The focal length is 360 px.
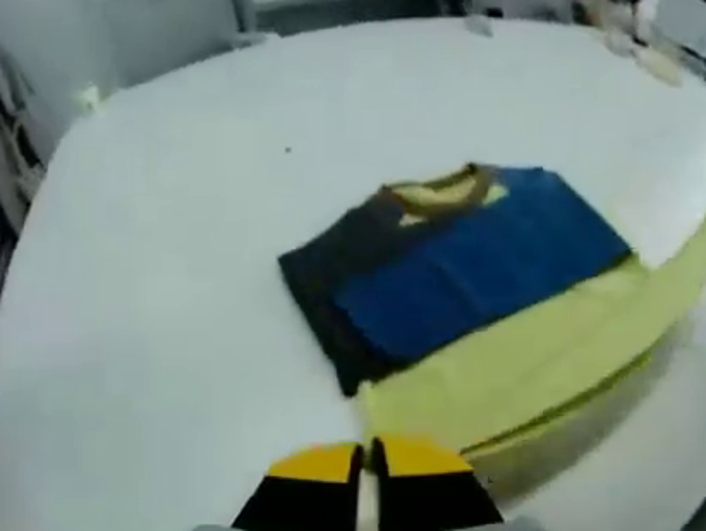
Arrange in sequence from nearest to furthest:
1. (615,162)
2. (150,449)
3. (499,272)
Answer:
(150,449), (499,272), (615,162)

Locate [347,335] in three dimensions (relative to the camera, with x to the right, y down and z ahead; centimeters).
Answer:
(-0.4, 5.6, 28.6)

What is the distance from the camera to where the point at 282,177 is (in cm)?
43.3

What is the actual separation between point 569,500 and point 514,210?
0.291 m

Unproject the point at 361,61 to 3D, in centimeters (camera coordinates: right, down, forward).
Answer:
(1.7, -42.9, 67.9)

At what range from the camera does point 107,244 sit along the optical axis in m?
0.387

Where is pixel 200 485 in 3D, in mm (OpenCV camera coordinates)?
(-117, 165, 221)

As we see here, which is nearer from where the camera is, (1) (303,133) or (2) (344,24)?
(1) (303,133)

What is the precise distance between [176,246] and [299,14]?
2.267m

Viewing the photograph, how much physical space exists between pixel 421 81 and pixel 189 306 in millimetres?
542

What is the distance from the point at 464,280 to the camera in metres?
0.315

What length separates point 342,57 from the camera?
2.290 feet

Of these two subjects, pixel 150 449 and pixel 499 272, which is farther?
pixel 499 272

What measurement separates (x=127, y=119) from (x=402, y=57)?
604 mm

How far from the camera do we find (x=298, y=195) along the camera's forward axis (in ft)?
1.347

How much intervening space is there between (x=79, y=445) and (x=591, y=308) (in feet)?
1.628

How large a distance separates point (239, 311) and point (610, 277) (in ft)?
1.216

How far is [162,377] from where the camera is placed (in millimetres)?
278

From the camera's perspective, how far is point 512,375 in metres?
0.258

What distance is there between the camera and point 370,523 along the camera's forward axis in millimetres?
201

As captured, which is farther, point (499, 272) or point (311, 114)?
point (311, 114)

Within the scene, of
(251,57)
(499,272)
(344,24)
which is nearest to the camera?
(499,272)

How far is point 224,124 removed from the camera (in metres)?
0.538
